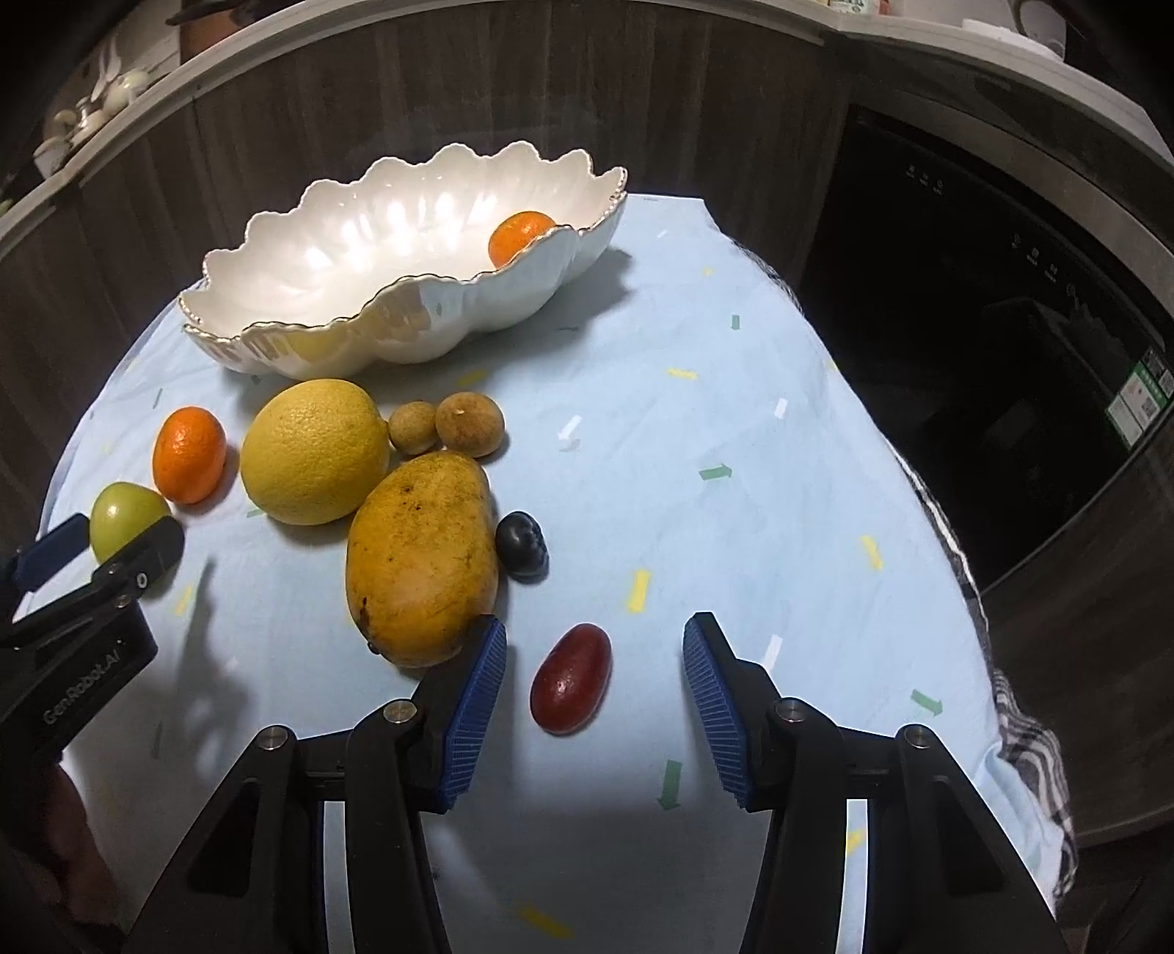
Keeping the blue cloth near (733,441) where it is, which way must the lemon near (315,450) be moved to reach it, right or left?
right
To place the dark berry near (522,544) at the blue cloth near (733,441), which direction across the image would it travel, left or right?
right
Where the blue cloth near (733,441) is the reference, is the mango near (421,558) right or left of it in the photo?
left
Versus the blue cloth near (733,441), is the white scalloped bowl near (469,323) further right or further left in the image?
left
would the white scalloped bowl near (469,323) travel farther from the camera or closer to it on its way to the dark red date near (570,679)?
closer
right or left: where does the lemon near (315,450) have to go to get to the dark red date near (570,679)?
right
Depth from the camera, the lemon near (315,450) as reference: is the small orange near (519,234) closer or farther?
farther
